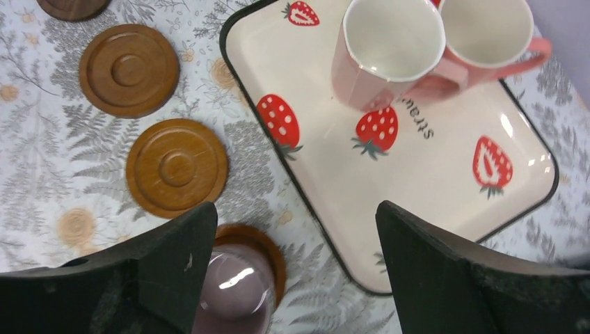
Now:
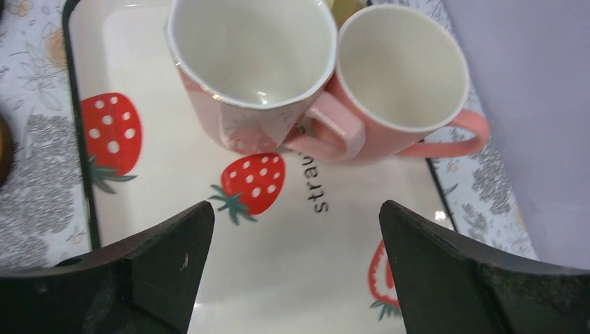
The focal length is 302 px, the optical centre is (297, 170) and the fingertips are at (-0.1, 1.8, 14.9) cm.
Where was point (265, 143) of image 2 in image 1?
[388, 100]
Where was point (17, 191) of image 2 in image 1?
[237, 173]
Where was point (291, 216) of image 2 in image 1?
[410, 145]
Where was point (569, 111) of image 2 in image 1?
out of view
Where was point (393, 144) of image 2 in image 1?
[481, 77]
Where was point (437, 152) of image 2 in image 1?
[510, 72]
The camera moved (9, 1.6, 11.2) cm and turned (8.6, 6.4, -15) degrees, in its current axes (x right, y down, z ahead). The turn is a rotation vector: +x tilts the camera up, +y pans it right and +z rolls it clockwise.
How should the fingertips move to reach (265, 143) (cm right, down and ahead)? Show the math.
Same point in image 1: (388, 100)
Lens distortion: small
Without the rotation = (388, 100) rotated by (-8.6, -6.4, 15) degrees = (360, 168)
Disparity in x = 360 - 265 = 95 px
Pixels from centre = 360 - 297 = 63 px
Depth = (focal length · move right - pixels from centre · move ahead) / disparity = (302 · 9 - 63 · 11.2) / 95 = (2718 - 705.6) / 95 = 2012.4 / 95 = 21.2 cm
Right of the camera = (x - centre x) · depth / focal length = (265 - 297) · 21.2 / 302 = -2.2 cm
Down from the camera = (y - centre y) · depth / focal length = (143 - 170) · 21.2 / 302 = -1.9 cm
From the fingertips = (right, down, depth) - fingertips = (-2.2, -1.9, 21.2) - (-0.1, 1.8, 14.9) = (-2.1, -3.7, 6.3) cm
Between the fingers? no
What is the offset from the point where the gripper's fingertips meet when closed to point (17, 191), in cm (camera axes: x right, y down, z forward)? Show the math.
Same point in image 1: (237, 173)
Lens distortion: small
Without the rotation = (237, 173) rotated by (-8.6, -6.4, 15) degrees = (196, 198)
Disparity in x = 196 - 17 = 179 px
Pixels from centre = 196 - 297 = -101 px
Depth = (focal length · move right - pixels from centre · move ahead) / disparity = (302 · 9 - (-101) · 11.2) / 179 = (2718 - (-1131.2)) / 179 = 3849.2 / 179 = 21.5 cm
Right of the camera ≈ -20.2 cm
Down from the camera ≈ 1.5 cm
From the fingertips = (right, down, depth) - fingertips = (-20.2, 1.5, 21.5) - (-0.1, 1.8, 14.9) = (-20.1, -0.3, 6.6) cm
Between the fingers? no
